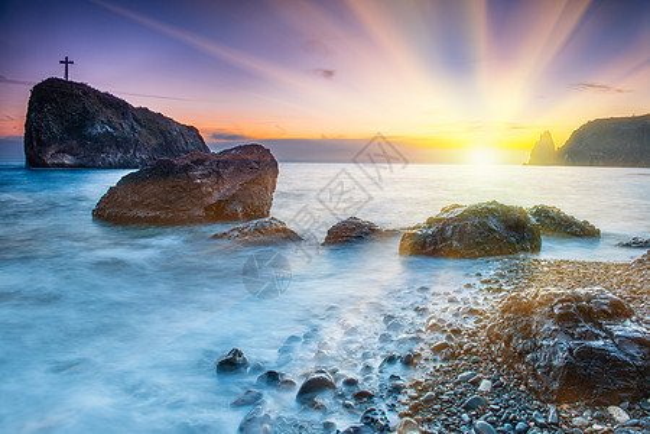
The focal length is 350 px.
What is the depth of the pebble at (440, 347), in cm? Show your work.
Endpoints: (431, 351), (448, 341)
Physical size ~ 18.0 cm
Size in pixels = sqrt((448 - 431)**2 + (351 - 341)**2) = 20 px
Depth = focal length * physical size / size in pixels = 350 * 18.0 / 20 = 315.0 cm
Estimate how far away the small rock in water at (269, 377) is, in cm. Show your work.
Endpoints: (258, 377), (283, 379)
Physical size ~ 22.7 cm
Size in pixels = sqrt((283 - 258)**2 + (379 - 377)**2) = 25 px
Depth = focal length * physical size / size in pixels = 350 * 22.7 / 25 = 317.8 cm
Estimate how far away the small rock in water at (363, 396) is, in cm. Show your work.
Endpoints: (353, 396), (373, 394)
Physical size ~ 16.1 cm
Size in pixels = sqrt((373 - 353)**2 + (396 - 394)**2) = 20 px
Depth = focal length * physical size / size in pixels = 350 * 16.1 / 20 = 281.8 cm
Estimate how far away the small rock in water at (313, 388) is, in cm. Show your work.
Endpoints: (296, 398), (333, 379)
Physical size ~ 34.0 cm
Size in pixels = sqrt((333 - 296)**2 + (398 - 379)**2) = 42 px
Depth = focal length * physical size / size in pixels = 350 * 34.0 / 42 = 283.3 cm
